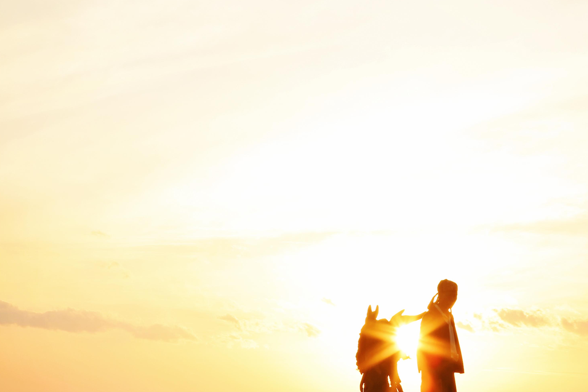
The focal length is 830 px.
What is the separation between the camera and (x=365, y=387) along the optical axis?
1353 centimetres

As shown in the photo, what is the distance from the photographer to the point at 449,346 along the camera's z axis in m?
11.4

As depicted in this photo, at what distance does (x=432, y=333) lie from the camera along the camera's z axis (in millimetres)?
11269

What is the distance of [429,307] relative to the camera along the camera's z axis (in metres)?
11.4

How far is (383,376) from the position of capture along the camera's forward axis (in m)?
13.4

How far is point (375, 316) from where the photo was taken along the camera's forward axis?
1305 cm

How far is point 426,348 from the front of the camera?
11.4 meters
